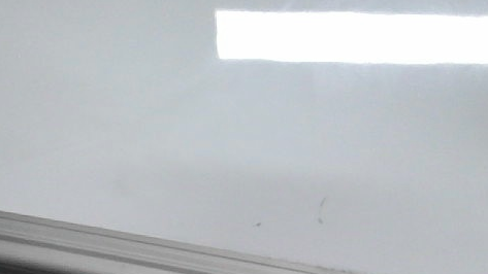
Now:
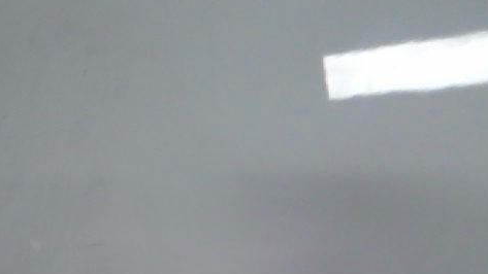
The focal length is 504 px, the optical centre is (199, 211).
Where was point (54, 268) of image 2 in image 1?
out of view
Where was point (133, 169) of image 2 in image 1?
out of view
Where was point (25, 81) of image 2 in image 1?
out of view
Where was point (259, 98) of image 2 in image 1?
out of view
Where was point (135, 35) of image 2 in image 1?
out of view
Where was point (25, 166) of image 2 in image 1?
out of view
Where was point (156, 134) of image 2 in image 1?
out of view
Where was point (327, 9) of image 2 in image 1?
out of view
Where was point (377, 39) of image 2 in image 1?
out of view
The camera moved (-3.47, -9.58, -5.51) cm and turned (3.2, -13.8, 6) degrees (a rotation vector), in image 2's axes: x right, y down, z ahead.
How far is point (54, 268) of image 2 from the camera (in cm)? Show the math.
Same point in image 1: out of view, so can't triangulate
Estimated depth ≈ 33.9 cm
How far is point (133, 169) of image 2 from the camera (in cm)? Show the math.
Same point in image 1: out of view, so can't triangulate
Estimated depth ≈ 32.4 cm
